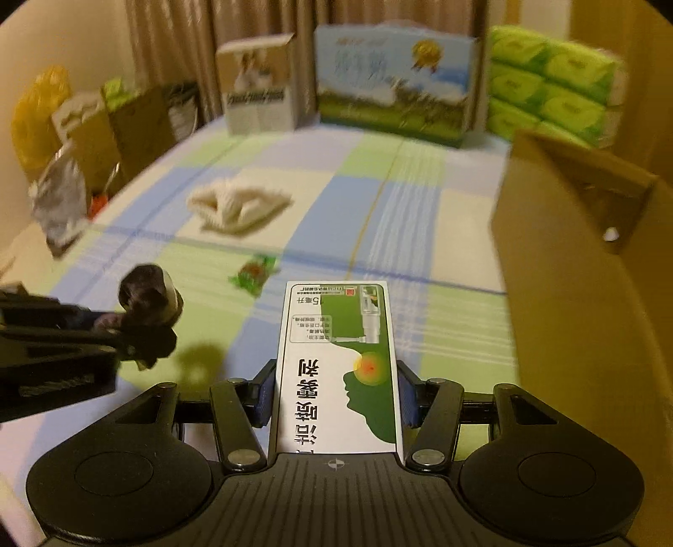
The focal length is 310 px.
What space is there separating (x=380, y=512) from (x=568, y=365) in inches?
5.96

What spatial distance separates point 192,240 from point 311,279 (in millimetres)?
153

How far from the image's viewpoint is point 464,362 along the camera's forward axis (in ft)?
0.723

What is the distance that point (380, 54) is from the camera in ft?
1.321

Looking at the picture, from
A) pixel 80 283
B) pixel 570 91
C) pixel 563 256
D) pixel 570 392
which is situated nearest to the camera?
pixel 570 392

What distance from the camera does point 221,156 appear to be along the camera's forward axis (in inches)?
18.70

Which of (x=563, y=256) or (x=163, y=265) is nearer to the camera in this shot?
(x=563, y=256)

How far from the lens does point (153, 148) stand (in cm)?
105.1

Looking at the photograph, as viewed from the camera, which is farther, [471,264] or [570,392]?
[471,264]

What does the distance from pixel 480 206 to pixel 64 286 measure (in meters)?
0.535

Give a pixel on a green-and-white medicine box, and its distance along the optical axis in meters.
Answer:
[340,362], 0.126 meters

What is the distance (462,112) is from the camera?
417 mm

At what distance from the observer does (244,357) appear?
0.754 feet

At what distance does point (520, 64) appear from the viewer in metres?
0.381

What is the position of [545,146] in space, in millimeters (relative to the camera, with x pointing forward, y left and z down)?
(231, -203, -140)

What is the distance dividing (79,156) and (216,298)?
1.143 metres

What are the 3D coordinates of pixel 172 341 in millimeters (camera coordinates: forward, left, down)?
(170, 98, 30)

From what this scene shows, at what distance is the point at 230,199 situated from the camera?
11.73 inches
